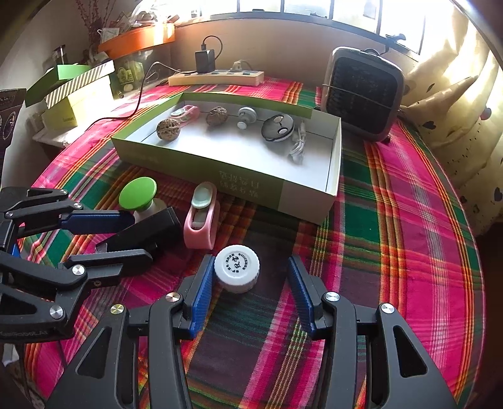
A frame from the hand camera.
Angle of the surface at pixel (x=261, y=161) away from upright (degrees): 88
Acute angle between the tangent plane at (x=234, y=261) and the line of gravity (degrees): 85
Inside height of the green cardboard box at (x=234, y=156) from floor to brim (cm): 3.5
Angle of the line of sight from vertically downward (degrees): 40
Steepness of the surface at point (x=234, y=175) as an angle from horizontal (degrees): 89
